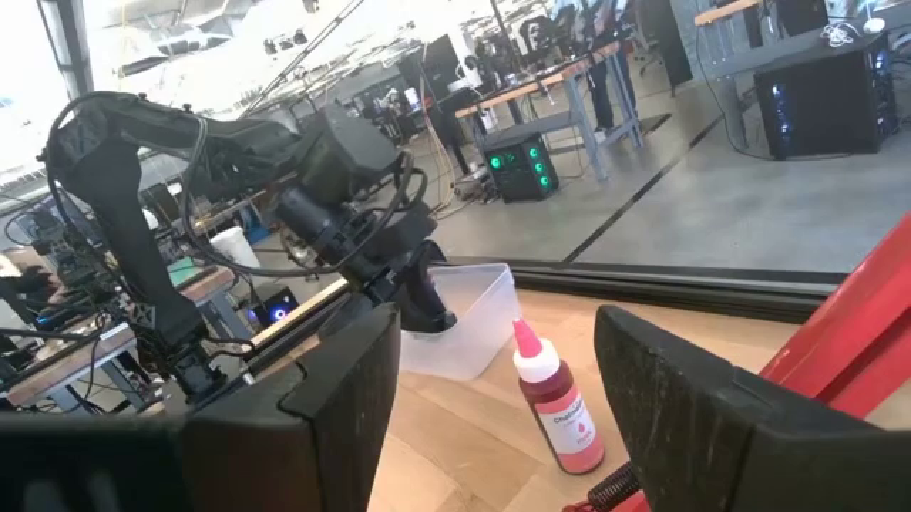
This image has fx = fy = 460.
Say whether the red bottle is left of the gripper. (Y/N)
N
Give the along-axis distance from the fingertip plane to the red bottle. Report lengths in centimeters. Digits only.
14.9
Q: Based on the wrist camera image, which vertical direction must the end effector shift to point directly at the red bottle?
down
